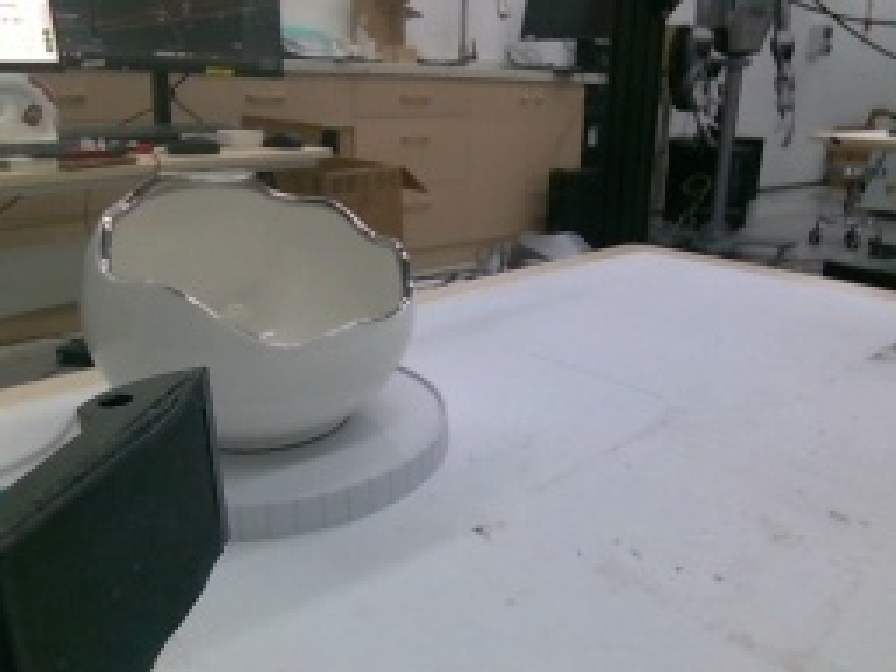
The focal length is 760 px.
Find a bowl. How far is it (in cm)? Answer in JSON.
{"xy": [243, 281], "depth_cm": 36.5}
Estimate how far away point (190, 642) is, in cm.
22.5
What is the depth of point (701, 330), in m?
0.553
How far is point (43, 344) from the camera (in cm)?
187.6
